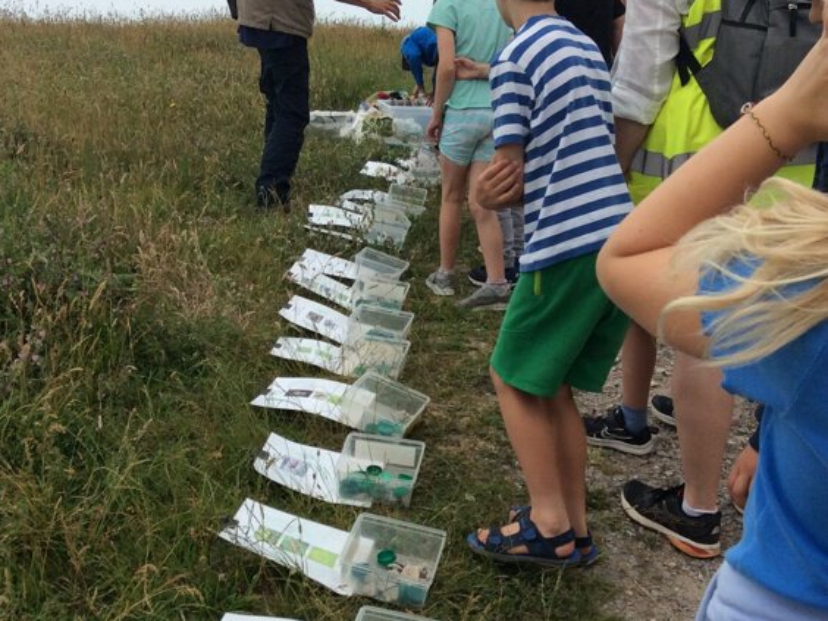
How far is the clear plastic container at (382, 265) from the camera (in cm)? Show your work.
Opposite edges: (354, 261), (409, 267)
Physical span ≈ 27.1 cm
Span in the image = √((409 − 354)² + (267 − 261)²) = 55 px
Focal length ≈ 870 px
Distance = focal length × physical span ÷ span in the image = 870 × 27.1 ÷ 55 = 428.7 cm
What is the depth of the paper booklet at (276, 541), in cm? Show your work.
Opposite edges: (220, 531), (348, 592)
Physical span ≈ 38.6 cm
Span in the image = √((348 − 220)² + (592 − 531)²) = 142 px
Distance = focal length × physical span ÷ span in the image = 870 × 38.6 ÷ 142 = 236.5 cm
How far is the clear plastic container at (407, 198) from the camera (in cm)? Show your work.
Opposite edges: (388, 194), (427, 194)
Physical span ≈ 24.7 cm
Span in the image = 427 − 388 = 39 px
Distance = focal length × physical span ÷ span in the image = 870 × 24.7 ÷ 39 = 551.0 cm
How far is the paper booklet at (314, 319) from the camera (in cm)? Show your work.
Opposite edges: (280, 308), (347, 333)
Physical span ≈ 30.2 cm
Span in the image = √((347 − 280)² + (333 − 308)²) = 72 px
Distance = focal length × physical span ÷ span in the image = 870 × 30.2 ÷ 72 = 364.9 cm
